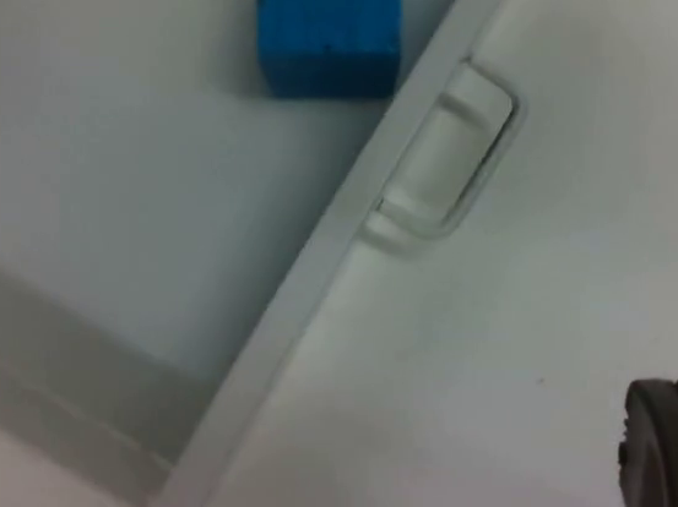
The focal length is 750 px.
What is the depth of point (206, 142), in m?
0.310
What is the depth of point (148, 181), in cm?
30.7
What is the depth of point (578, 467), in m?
0.273
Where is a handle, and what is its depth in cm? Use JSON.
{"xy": [446, 159], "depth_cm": 30.2}
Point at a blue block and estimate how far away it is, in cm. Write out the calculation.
Location: (327, 4)
Endpoints: (258, 8), (400, 8)
Span in pixels = 400 - 258 = 142 px
True span ≈ 5.0 cm
Depth = focal length * true span / span in pixels = 750 * 5.0 / 142 = 26.4 cm
